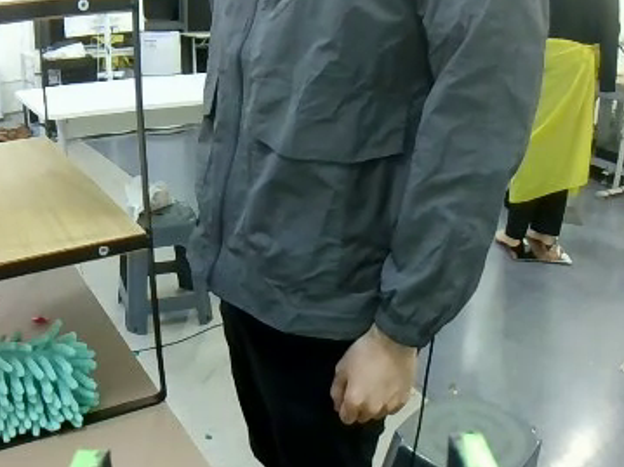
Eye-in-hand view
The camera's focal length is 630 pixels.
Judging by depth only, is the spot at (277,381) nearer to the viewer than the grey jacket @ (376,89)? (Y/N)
N
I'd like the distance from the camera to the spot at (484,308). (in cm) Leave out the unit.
257.1
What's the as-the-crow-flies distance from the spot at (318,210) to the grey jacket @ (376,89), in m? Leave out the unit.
0.137
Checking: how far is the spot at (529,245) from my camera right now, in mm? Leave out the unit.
3078
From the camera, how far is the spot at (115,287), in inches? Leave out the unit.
101.8
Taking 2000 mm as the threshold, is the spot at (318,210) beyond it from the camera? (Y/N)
N
